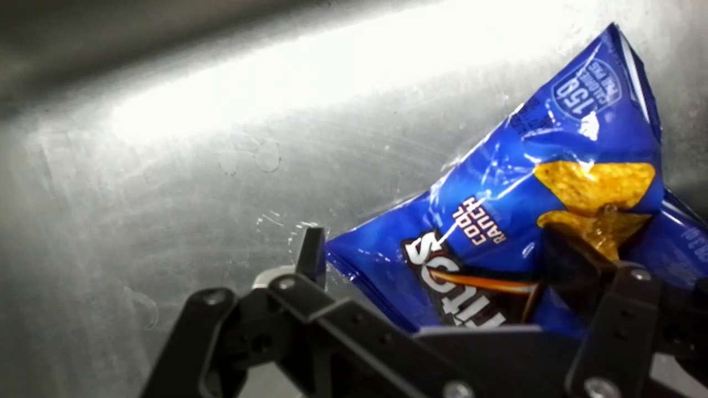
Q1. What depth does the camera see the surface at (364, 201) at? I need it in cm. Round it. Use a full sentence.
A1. From the viewpoint of this photo, the surface at (364, 201) is 21cm away.

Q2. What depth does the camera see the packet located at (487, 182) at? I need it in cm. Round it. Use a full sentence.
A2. From the viewpoint of this photo, the packet located at (487, 182) is 16cm away.

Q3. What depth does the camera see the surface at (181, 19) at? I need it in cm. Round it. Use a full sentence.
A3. From the viewpoint of this photo, the surface at (181, 19) is 21cm away.

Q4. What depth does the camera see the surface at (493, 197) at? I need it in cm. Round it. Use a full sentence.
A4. From the viewpoint of this photo, the surface at (493, 197) is 16cm away.

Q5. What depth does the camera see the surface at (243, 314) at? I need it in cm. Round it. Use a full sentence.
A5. From the viewpoint of this photo, the surface at (243, 314) is 11cm away.

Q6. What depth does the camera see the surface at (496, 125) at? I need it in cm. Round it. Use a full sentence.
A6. From the viewpoint of this photo, the surface at (496, 125) is 19cm away.

